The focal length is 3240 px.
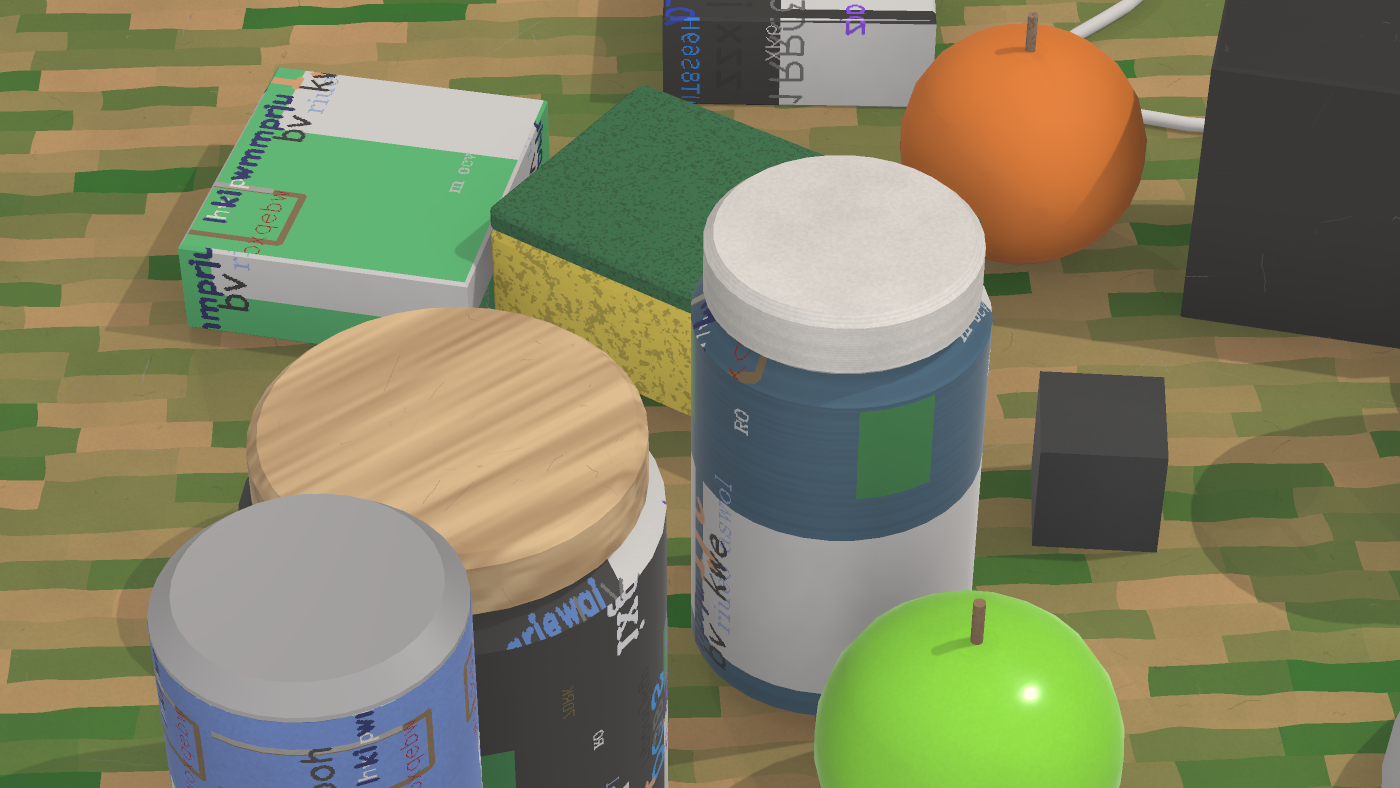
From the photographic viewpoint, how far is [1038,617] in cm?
64.2

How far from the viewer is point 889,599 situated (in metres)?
0.67

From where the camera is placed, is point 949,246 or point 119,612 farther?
point 119,612

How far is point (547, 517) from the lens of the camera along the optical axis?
576mm

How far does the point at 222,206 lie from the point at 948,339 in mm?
231

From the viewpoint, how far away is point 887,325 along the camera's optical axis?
0.62 meters

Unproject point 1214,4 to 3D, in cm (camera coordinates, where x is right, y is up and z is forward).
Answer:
(14.4, 10.9, 90.8)

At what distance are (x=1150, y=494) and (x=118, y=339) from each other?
0.836 ft

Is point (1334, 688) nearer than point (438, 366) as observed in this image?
No

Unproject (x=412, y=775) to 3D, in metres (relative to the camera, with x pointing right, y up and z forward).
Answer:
(-0.047, -0.063, 0.532)

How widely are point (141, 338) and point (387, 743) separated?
11.49 inches

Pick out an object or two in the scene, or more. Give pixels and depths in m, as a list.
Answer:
- cube (1099, 461): 0.719 m
- jar (515, 513): 0.577 m

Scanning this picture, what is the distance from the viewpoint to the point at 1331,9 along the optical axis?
0.77 meters

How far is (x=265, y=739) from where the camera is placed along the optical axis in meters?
0.52

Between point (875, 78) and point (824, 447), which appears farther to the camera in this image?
point (875, 78)

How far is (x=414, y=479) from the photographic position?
0.58 m

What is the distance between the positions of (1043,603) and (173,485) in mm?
202

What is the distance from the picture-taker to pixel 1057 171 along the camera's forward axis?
30.69 inches
